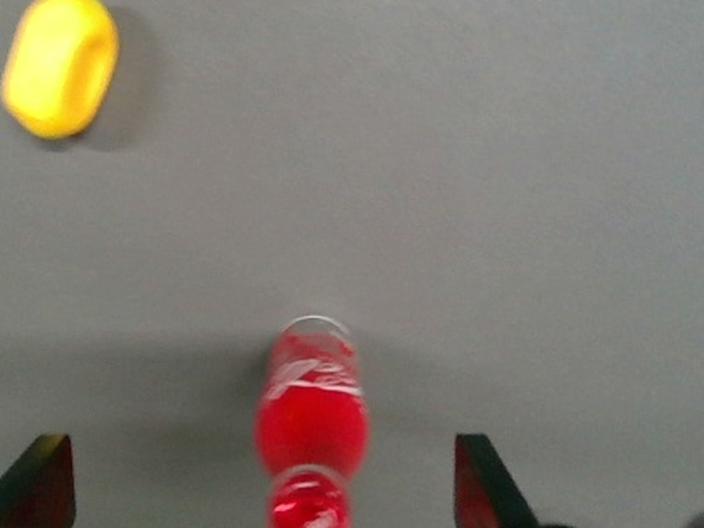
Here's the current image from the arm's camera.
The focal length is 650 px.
depth from camera for the spot at pixel x=676, y=313
Report lengths in inches.
16.1

At which pixel can you see the coke bottle, and how far away, in inches?
x=309, y=439, 10.1 inches

